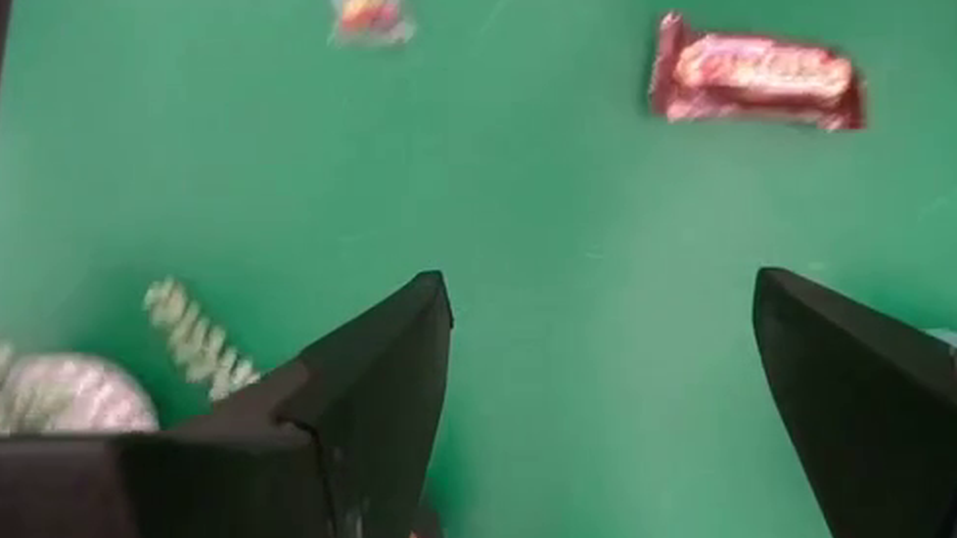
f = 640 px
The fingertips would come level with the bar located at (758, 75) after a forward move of 18.5 cm.
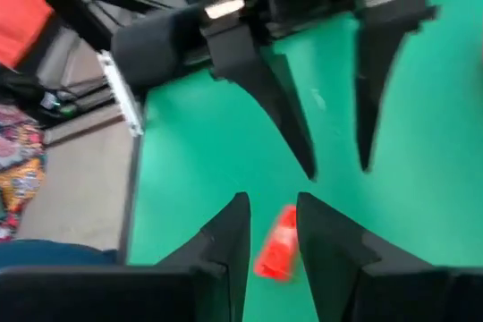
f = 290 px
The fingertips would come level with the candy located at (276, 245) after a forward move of 16.8 cm.
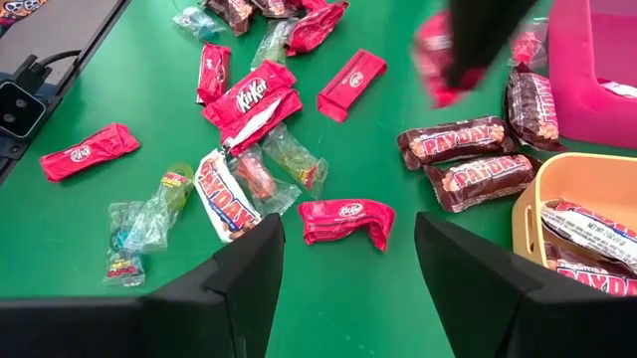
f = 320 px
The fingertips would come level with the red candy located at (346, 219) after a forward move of 13.2 cm.
